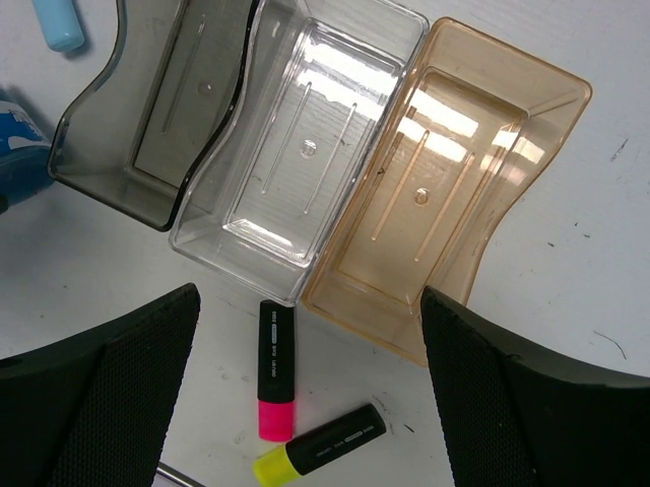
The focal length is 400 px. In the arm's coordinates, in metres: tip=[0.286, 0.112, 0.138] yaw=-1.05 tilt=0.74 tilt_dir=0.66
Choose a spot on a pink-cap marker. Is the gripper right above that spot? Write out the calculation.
Pink-cap marker: at (276, 365)
Where the gripper would land: (329, 260)
Offset right in the image ≈ -0.043 m
Offset up in the image ≈ -0.086 m
Image right, in the arm's axes = (cos(yaw), sin(yaw)) = (cos(-1.05), sin(-1.05)) = (0.498, -0.867)
Image up, in the arm's axes = (-sin(yaw), cos(yaw)) = (0.867, 0.498)
Move = offset right · image right + offset up · image up = -0.043 · (0.498, -0.867) + (-0.086) · (0.867, 0.498) = (-0.096, -0.006) m
New position = tip + move = (0.286, 0.112) + (-0.096, -0.006) = (0.190, 0.106) m
Length of the move = √((-0.096)² + (-0.006)²) = 0.096 m
Lined up (within 0.02 m)? 0.096 ≥ 0.02, so no
